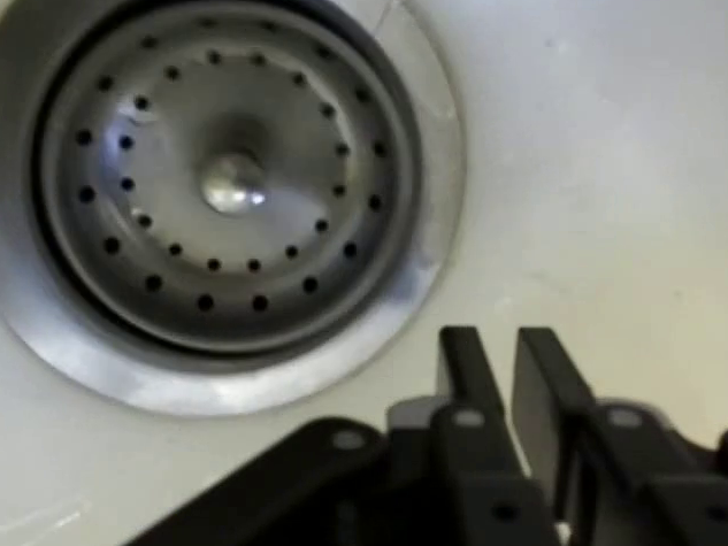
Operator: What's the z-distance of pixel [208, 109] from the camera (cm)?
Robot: 18.1 centimetres
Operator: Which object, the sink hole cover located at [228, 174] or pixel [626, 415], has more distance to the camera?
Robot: the sink hole cover located at [228, 174]
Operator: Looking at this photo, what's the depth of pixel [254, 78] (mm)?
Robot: 182 millimetres
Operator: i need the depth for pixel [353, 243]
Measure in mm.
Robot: 199 millimetres
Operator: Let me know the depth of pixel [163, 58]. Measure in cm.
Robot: 17.5 centimetres
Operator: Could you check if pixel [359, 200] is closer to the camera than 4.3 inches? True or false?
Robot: false
